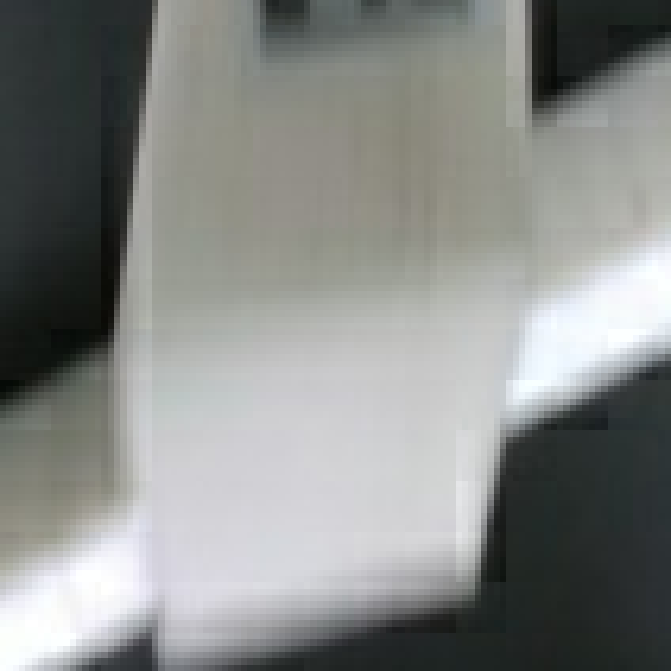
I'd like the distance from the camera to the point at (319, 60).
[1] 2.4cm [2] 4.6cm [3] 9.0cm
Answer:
[3] 9.0cm
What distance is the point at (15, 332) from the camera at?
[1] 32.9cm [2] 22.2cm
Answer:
[2] 22.2cm
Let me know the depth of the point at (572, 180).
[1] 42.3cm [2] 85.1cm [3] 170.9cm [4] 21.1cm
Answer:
[4] 21.1cm
